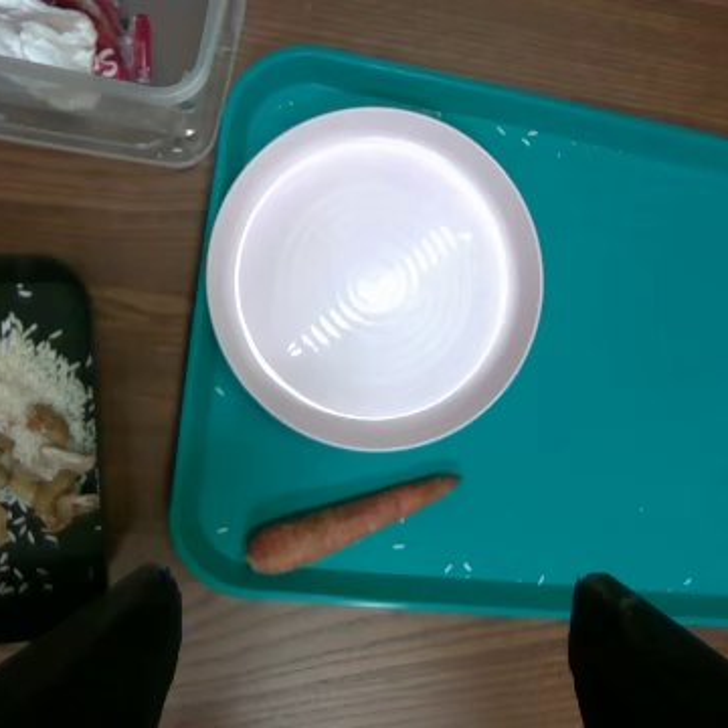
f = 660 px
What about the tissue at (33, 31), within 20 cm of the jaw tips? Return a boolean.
False
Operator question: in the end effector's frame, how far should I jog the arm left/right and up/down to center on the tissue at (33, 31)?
Left: 15.9 cm / up: 7.9 cm
